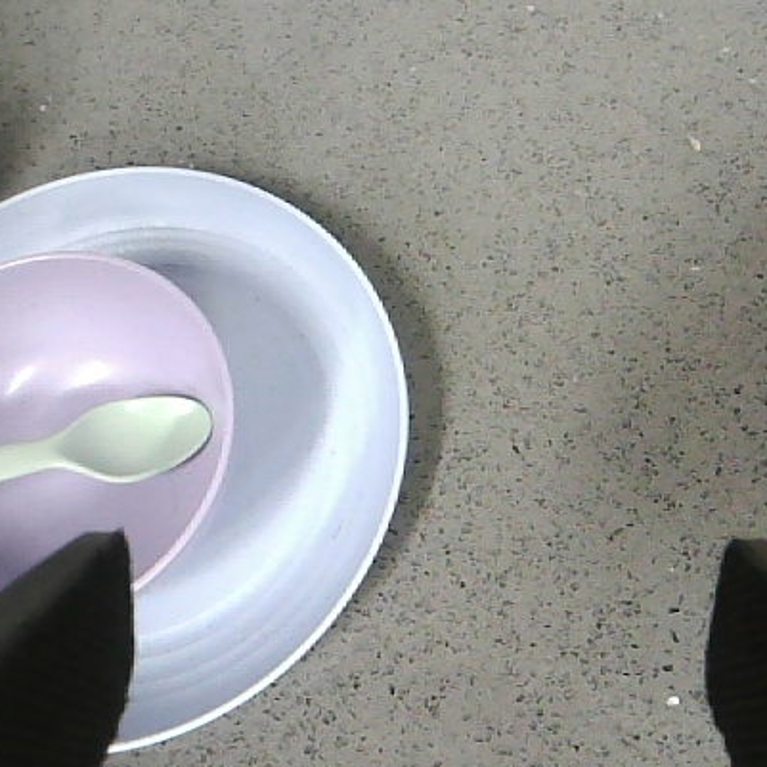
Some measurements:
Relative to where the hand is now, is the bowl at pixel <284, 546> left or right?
Easy: left.

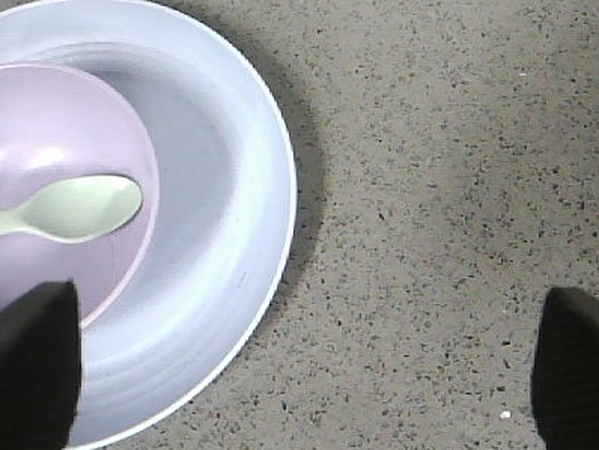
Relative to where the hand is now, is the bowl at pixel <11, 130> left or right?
Easy: left.

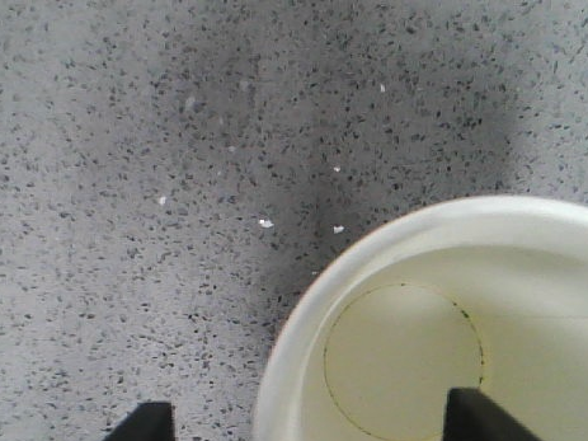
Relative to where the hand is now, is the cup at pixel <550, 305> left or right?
Easy: right.

